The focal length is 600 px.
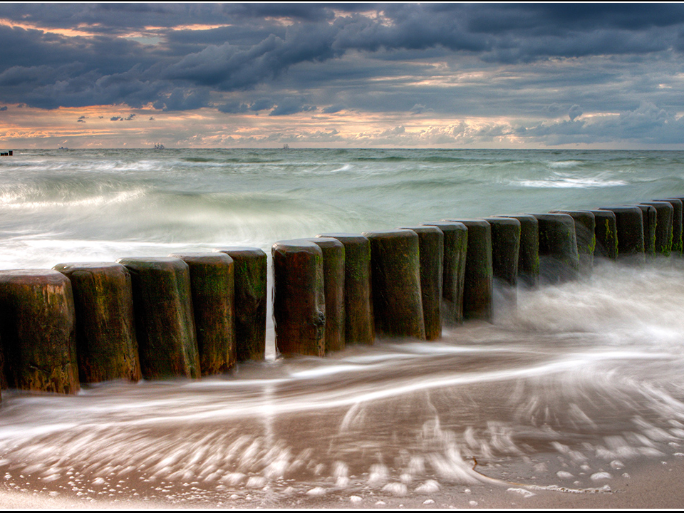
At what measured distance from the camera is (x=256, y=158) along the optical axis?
107ft

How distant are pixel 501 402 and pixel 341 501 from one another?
3.39 ft

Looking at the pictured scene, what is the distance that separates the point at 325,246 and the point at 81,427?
138cm

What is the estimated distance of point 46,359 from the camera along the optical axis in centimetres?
242

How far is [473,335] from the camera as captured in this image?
364 centimetres

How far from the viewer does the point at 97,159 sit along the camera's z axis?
28.9 metres

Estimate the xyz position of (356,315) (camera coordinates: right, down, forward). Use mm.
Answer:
(79, 317, 3249)

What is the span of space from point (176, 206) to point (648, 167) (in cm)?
1954

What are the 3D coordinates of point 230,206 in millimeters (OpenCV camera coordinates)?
(-2019, -898, 10962)

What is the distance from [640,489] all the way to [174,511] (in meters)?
1.35

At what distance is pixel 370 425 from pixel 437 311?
4.40 feet

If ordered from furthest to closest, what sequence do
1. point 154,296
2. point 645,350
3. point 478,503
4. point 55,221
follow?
point 55,221 → point 645,350 → point 154,296 → point 478,503

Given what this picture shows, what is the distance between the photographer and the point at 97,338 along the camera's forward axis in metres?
2.54

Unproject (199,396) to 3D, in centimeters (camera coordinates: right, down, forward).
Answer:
(-61, 61, 262)

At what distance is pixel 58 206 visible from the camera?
1136 centimetres

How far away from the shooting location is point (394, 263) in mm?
3295

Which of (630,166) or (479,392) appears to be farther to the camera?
(630,166)

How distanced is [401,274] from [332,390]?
0.84m

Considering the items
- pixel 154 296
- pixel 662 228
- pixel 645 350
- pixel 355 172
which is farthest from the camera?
pixel 355 172

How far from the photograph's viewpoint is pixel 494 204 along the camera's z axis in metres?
12.8

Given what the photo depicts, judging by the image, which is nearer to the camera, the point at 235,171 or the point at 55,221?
the point at 55,221

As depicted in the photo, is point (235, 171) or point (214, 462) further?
point (235, 171)

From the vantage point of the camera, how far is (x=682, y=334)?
3.67m
